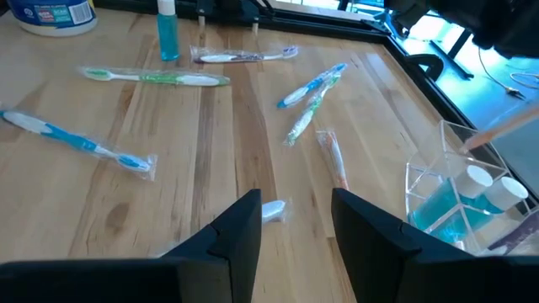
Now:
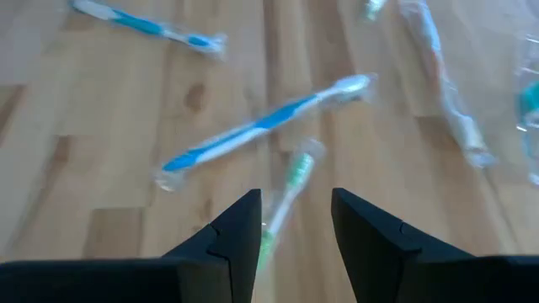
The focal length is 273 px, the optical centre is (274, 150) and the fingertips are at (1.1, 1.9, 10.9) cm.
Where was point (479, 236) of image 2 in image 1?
out of view
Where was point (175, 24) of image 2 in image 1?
[109, 142]
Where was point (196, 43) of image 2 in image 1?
[127, 163]
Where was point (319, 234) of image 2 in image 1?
out of view
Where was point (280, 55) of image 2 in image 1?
[209, 175]
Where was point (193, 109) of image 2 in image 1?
[114, 230]
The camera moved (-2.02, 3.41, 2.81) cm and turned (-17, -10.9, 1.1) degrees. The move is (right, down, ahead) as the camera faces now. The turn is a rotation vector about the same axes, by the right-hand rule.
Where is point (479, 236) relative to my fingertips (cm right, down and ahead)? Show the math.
Same point in image 1: out of view, so can't triangulate
Depth by eye ≈ 19.5 cm
Right of the camera ≈ 14.9 cm
Down from the camera ≈ 6.2 cm
From the fingertips = (right, down, depth) - fingertips = (14.9, 6.2, 19.5) - (1.1, 1.9, 10.9) = (13.8, 4.3, 8.6) cm
Between the fingers? no
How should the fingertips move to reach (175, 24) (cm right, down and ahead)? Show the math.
Same point in image 1: (109, 142)
Lens distortion: small
With the camera's turn undone = (109, 142) rotated by (17, 10.9, -1.1) degrees = (166, 65)
Parallax in y = 65 - 24 = 41 px
Pixels from centre = 65 - 150 = -85 px
Depth = (focal length · move down - pixels from centre · move ahead) / parallax = (273 · 3.41 - (-85) · 2.81) / 41 = (930.93 - (-238.85)) / 41 = 1169.78 / 41 = 28.5 cm
Right of the camera ≈ -10.5 cm
Down from the camera ≈ -13.3 cm
From the fingertips = (right, down, depth) - fingertips = (-10.5, -13.3, 28.5) - (1.1, 1.9, 10.9) = (-11.6, -15.2, 17.6) cm
Between the fingers? no
